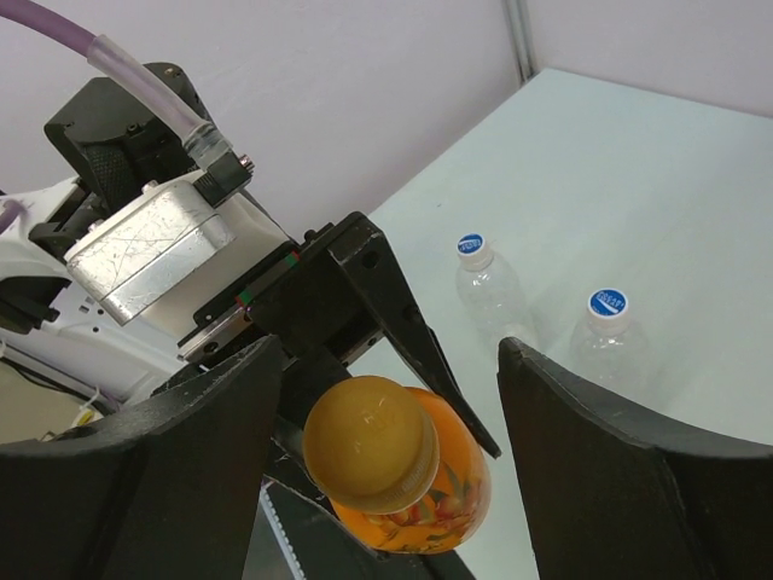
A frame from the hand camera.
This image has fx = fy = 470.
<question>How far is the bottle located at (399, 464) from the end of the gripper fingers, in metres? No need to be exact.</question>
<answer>0.04 m</answer>
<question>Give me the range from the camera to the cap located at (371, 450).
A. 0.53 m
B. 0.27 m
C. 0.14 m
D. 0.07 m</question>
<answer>C. 0.14 m</answer>
